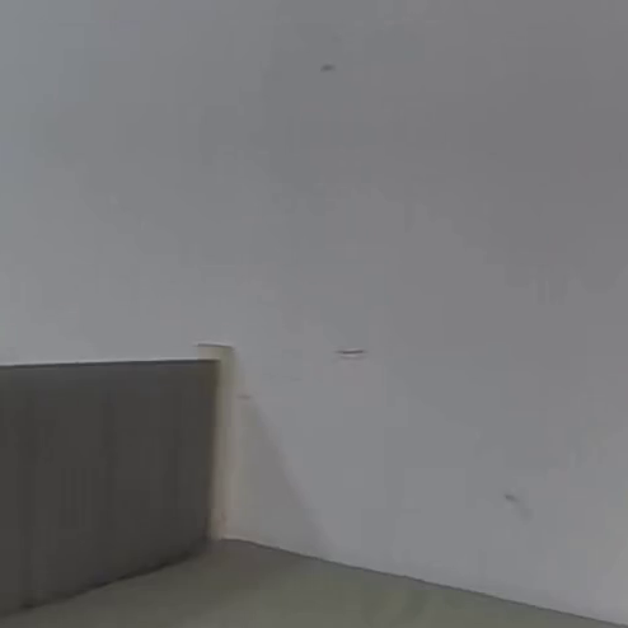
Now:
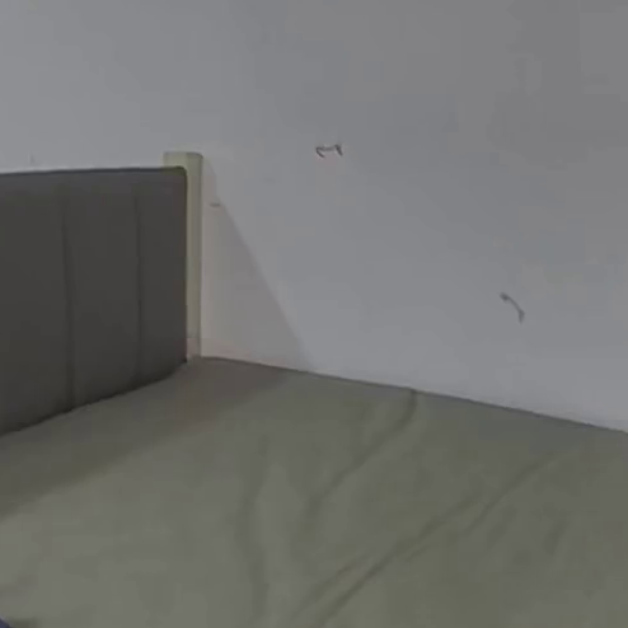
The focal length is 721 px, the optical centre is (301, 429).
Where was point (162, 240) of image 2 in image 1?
[193, 428]
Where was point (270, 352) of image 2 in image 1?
[289, 538]
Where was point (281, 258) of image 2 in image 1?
[304, 449]
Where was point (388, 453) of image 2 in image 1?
out of view
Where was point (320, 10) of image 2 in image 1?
[349, 218]
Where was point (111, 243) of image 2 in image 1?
[148, 429]
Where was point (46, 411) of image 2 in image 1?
[80, 583]
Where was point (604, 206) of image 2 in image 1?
[604, 410]
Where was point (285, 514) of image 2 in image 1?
out of view
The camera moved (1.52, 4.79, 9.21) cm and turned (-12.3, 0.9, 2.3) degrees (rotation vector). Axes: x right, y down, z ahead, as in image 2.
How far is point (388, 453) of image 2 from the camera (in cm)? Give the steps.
Match in image 1: out of view, so can't triangulate
Depth ≈ 92.8 cm
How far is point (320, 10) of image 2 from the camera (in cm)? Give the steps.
Match in image 1: (349, 218)
Lens distortion: too large to triangulate
Depth ≈ 107.4 cm
